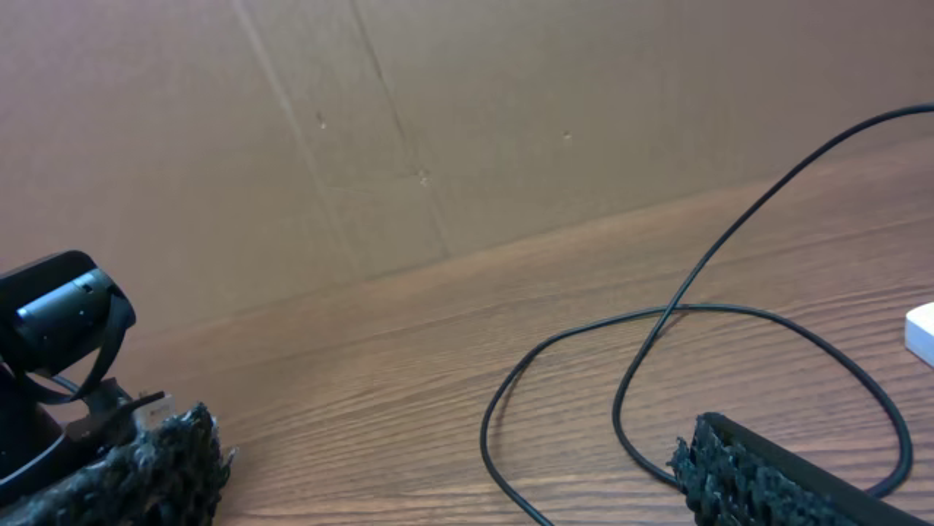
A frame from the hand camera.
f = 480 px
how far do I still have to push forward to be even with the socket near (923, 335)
About 16.5 cm along the axis.
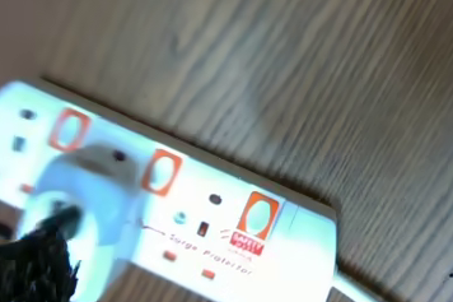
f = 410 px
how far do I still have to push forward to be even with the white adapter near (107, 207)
About 7.3 cm along the axis.
